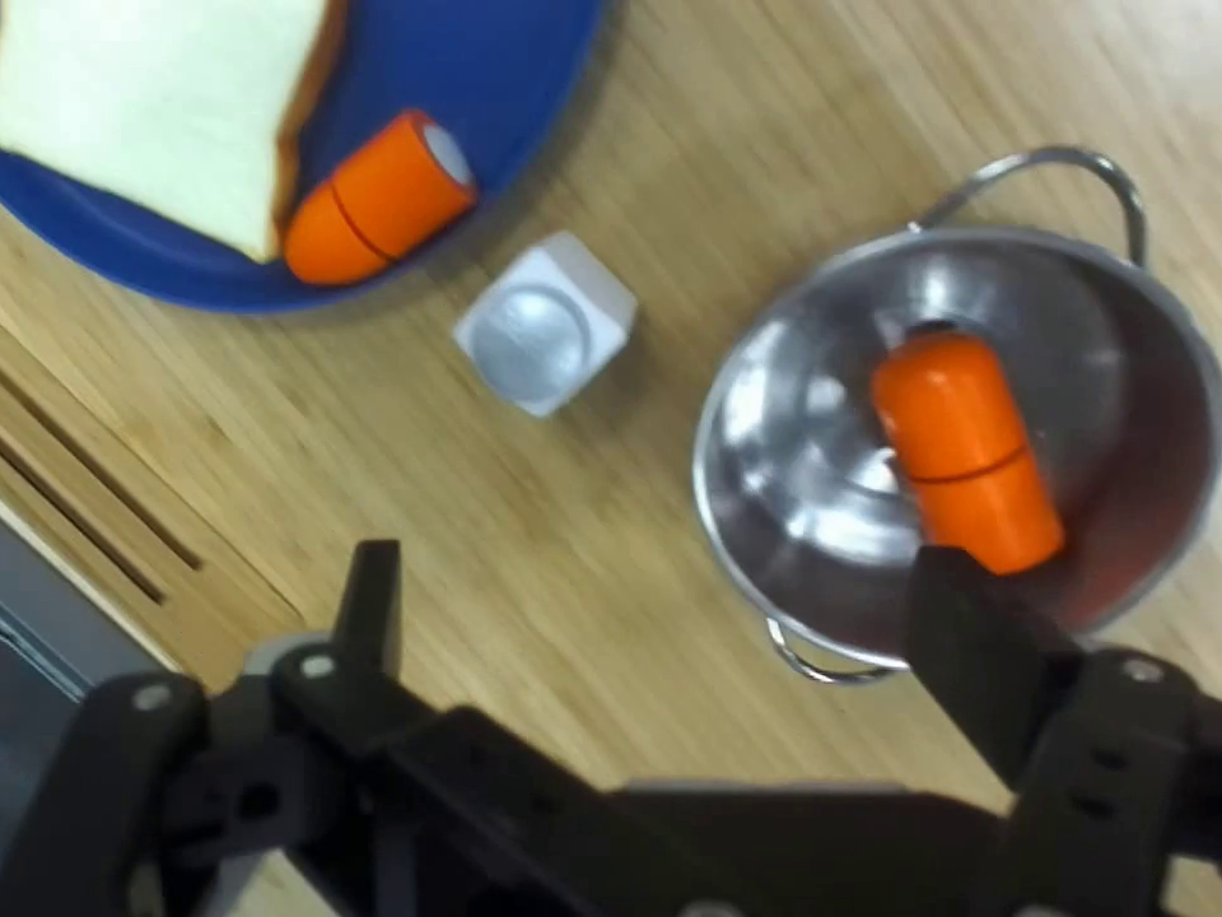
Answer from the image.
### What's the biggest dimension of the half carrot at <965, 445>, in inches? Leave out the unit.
2.8

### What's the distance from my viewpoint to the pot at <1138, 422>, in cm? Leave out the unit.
24.9

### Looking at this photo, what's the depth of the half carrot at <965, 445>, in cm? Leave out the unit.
25.0

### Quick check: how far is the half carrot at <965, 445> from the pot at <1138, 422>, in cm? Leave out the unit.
4.6

